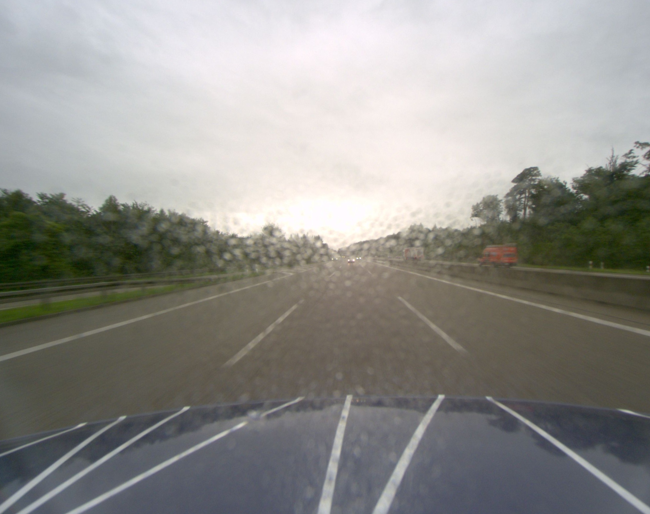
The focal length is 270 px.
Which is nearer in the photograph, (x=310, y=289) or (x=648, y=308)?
(x=648, y=308)

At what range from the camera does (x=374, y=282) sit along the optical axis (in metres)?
16.4

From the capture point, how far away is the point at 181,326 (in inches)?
288

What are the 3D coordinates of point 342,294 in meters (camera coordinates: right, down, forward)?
(0.88, 1.67, 12.15)

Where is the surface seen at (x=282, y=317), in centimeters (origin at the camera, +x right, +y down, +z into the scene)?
(-116, 172, 785)

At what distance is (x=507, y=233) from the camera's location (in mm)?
62904

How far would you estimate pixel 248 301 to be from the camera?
11128 millimetres

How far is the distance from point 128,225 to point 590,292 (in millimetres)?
52967

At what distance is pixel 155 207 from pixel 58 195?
19071 mm

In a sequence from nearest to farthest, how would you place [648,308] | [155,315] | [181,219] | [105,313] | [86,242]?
[648,308] → [155,315] → [105,313] → [86,242] → [181,219]

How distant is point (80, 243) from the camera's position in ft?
121

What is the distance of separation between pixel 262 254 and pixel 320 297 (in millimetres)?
50202

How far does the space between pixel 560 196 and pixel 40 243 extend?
89.8 m

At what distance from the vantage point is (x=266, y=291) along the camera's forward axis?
14.2 metres

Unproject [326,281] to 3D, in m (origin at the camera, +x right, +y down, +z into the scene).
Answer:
(0.25, 1.69, 18.60)

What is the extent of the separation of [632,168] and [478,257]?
1672 inches

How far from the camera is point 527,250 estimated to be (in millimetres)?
28538

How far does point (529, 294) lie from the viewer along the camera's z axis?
10249mm

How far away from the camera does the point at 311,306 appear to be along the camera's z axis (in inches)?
371

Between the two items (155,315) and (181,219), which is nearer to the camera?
(155,315)

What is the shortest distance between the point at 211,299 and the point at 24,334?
5.34m

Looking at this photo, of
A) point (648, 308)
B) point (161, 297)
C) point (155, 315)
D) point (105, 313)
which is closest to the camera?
point (648, 308)

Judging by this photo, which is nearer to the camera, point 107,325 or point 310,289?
point 107,325
